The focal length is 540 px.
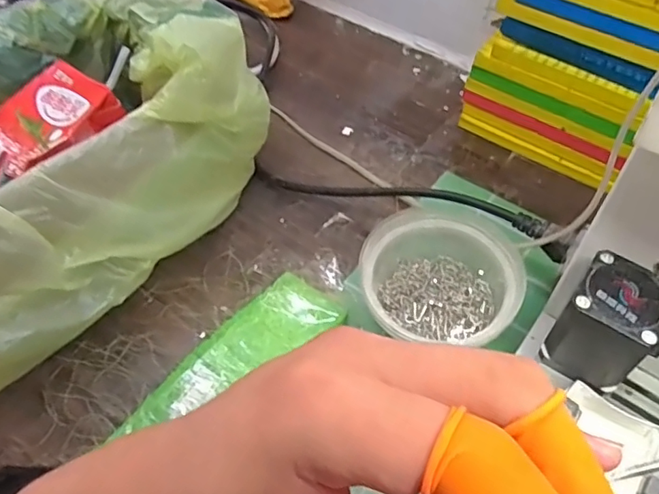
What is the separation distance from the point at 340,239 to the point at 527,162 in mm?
180

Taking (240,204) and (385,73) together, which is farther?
(385,73)

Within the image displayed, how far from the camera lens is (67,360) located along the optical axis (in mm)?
357

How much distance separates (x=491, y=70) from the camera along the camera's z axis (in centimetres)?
42.2

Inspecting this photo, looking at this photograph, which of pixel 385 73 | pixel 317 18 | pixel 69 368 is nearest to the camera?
pixel 69 368

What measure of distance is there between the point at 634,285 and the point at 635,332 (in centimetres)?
2.5

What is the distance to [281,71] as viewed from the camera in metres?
0.53

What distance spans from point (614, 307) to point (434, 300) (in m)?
0.12

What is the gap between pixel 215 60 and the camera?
0.34 metres

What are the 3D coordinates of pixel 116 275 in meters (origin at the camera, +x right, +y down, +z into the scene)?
(-0.131, 0.017, 0.345)

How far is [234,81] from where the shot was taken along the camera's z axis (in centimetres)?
35.9

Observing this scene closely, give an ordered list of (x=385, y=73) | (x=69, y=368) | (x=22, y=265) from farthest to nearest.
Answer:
1. (x=385, y=73)
2. (x=69, y=368)
3. (x=22, y=265)

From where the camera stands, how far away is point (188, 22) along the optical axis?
320 millimetres

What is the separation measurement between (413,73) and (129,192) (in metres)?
0.31

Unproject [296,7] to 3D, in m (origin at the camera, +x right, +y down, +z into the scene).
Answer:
(-0.035, -0.261, 0.594)

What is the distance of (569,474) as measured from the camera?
0.410 feet

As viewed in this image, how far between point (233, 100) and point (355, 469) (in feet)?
0.96

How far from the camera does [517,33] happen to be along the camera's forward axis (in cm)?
40.1

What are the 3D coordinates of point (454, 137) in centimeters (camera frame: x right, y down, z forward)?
(11.0, -9.6, 47.1)

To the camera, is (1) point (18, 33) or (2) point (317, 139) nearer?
(1) point (18, 33)

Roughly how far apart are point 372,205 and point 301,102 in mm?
140

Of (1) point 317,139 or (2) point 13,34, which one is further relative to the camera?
(1) point 317,139

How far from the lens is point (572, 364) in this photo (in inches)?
10.74
